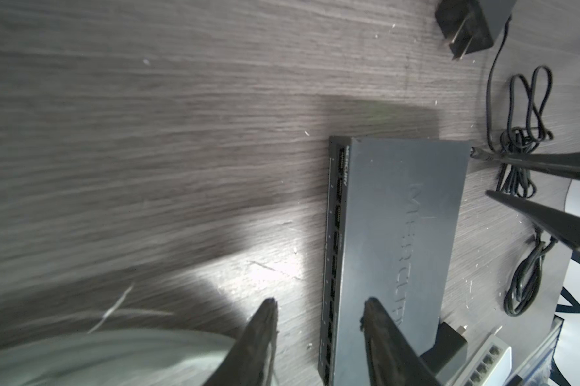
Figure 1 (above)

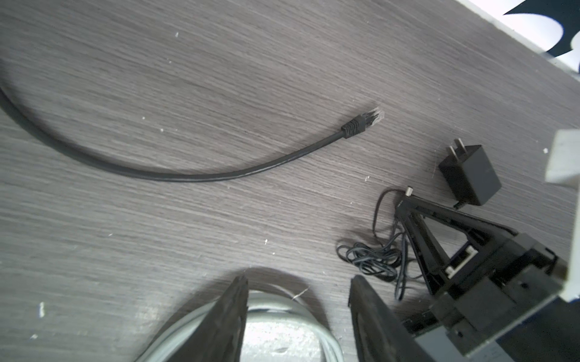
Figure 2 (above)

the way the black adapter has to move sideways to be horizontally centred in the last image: left.
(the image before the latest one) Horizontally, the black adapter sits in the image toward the right.
